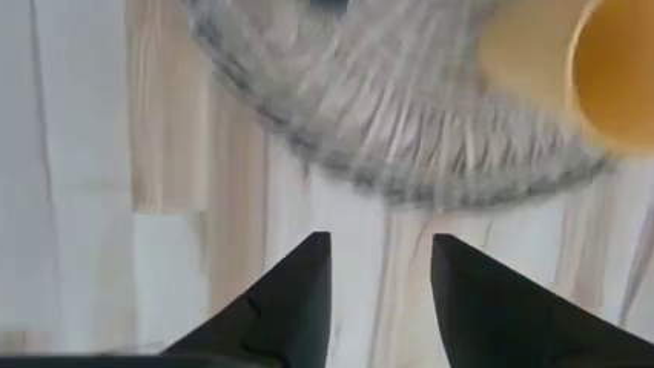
### The cup at (648, 51) and the spot at (352, 356): which one is nearer to the camera?
The cup at (648, 51).

### How far is the spot at (492, 315) from me, looking through this camera? I need it in centimeters.
7.4 centimeters.

### how much deeper in the frame is the spot at (634, 166) than the spot at (270, 154)
I need it in centimeters.
4.5 centimeters.

### Report the depth value at the spot at (94, 339). I need it in centimeters.
32.0 centimeters.

